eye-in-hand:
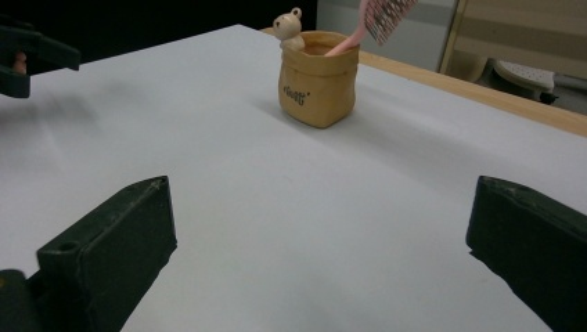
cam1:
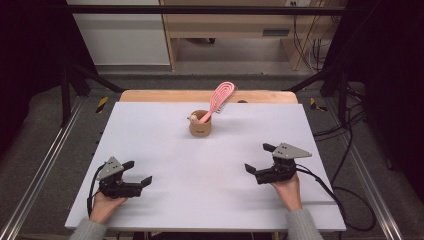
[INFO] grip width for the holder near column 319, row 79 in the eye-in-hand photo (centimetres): 7.5
